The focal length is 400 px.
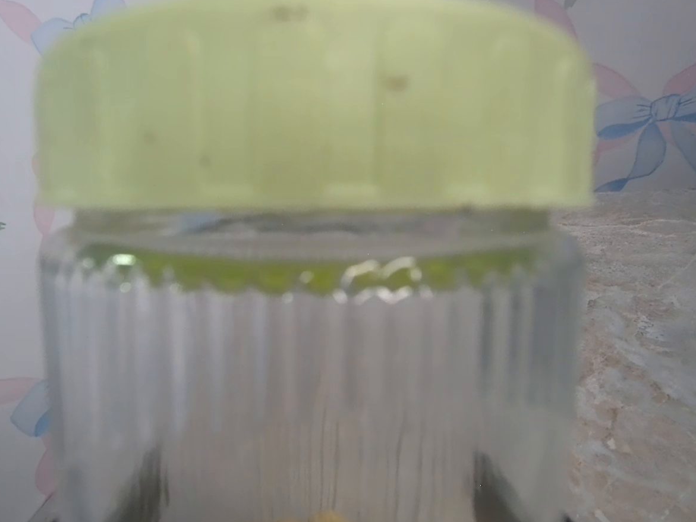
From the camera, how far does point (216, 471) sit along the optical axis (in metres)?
0.070

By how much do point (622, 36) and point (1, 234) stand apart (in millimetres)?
735

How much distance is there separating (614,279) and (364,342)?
1.444 feet

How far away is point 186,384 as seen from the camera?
2.93 inches

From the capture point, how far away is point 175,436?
0.233 ft

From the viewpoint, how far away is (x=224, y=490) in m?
0.069

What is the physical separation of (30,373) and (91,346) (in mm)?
480

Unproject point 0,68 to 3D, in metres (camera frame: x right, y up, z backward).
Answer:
(-0.382, 0.198, -0.395)

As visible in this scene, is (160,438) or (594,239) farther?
(594,239)

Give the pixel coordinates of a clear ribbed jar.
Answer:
(310, 374)

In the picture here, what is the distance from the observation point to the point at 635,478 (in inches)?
11.99

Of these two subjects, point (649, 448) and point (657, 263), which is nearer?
point (649, 448)

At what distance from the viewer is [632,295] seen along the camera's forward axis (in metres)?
0.415

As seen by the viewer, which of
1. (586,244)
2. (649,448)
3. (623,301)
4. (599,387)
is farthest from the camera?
(586,244)

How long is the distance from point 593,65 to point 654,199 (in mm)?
167

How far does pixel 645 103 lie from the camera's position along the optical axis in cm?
51.4

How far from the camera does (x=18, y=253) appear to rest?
41.9cm

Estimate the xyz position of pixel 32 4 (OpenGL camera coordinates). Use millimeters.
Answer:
(-365, 278, -416)
